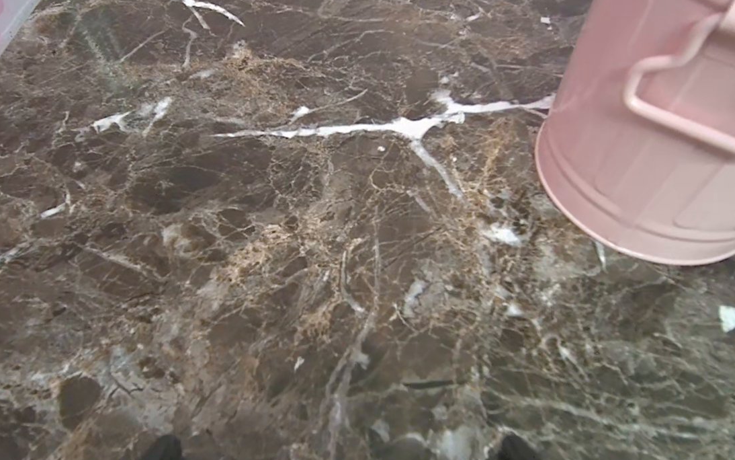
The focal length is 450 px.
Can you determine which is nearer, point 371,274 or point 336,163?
point 371,274

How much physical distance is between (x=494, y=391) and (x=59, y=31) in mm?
319

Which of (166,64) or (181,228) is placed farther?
(166,64)

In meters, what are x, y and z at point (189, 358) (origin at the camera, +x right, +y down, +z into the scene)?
(-0.067, 0.045, 0.168)

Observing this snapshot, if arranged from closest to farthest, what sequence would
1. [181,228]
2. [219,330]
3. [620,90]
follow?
[620,90] < [219,330] < [181,228]

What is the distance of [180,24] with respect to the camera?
27.4cm

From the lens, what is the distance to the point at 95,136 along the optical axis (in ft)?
0.742

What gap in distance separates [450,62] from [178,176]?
0.156 m

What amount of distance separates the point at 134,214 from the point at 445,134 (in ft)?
0.497

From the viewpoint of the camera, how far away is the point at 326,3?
0.927ft

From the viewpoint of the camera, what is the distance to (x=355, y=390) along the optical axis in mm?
162

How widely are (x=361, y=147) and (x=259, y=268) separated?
0.075m

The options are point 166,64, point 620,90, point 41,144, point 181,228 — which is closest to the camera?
point 620,90

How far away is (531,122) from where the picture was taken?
225 mm

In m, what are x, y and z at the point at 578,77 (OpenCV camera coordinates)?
(0.078, -0.054, 0.171)

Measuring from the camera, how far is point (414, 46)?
10.16 inches

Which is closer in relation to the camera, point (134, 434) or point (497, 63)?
point (134, 434)

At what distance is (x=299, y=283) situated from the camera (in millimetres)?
183

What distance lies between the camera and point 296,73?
24.8cm

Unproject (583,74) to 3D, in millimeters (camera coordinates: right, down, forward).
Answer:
(77, -53, 166)

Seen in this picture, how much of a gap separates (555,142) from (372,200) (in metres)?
0.080

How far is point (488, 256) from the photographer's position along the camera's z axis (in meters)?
0.188

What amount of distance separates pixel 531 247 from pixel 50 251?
0.207 meters
